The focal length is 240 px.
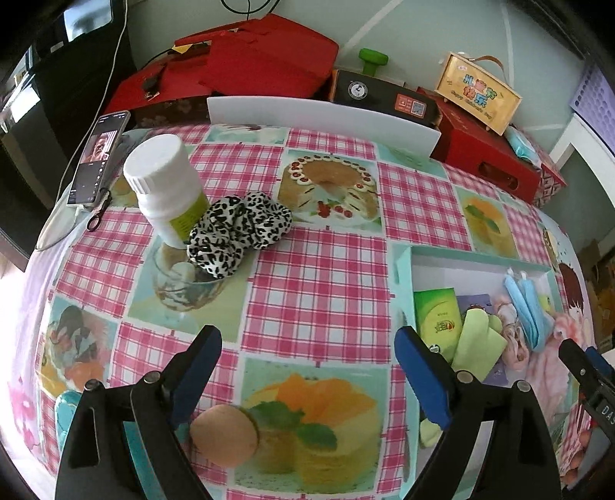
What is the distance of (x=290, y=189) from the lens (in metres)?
0.248

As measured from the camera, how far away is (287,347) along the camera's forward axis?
0.571 ft

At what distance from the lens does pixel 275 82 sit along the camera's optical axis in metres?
0.283

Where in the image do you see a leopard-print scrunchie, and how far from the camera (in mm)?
(238,227), 191 mm

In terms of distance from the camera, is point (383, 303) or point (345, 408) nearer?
point (345, 408)

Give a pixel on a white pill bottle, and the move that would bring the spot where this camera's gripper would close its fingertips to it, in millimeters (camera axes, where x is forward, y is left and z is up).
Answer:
[165, 185], offset (3, 95, 89)

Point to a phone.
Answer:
(98, 158)

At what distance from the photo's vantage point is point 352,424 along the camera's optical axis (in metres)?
0.147

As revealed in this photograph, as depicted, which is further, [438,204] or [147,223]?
[438,204]

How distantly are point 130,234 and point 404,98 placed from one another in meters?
0.429

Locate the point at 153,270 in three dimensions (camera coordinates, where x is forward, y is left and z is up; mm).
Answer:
(192, 147, -6)

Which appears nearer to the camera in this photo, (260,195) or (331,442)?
(331,442)

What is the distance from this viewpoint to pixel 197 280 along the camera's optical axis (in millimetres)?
194

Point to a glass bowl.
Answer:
(185, 285)

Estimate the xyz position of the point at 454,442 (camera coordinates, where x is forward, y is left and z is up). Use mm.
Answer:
(42, -41, -49)

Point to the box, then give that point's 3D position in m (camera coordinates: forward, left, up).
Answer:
(404,277), at (0.192, -0.084, -0.011)

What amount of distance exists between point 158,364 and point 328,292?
0.520 ft

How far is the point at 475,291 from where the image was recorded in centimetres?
20.8

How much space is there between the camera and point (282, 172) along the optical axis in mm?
258

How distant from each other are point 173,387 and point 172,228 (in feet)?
0.461

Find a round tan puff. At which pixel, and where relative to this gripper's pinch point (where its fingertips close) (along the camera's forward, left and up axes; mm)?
[225,437], offset (-5, 57, -86)

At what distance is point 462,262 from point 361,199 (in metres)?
0.132

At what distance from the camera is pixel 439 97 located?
41.1cm
